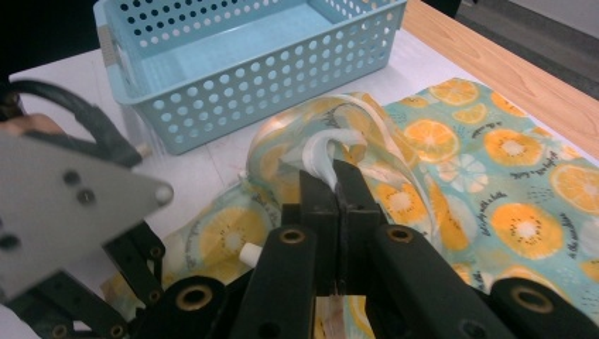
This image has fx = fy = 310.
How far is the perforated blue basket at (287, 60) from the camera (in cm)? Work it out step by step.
Physical size: about 25.2 cm
Opposite edges: (109, 76), (359, 76)
Size in pixels = 359 - 109 = 250 px
Distance from the camera = focal length * physical size / size in pixels = 310 * 25.2 / 250 = 31.2 cm
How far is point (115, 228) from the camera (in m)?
0.103
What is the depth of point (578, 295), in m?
0.211
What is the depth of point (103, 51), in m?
0.295
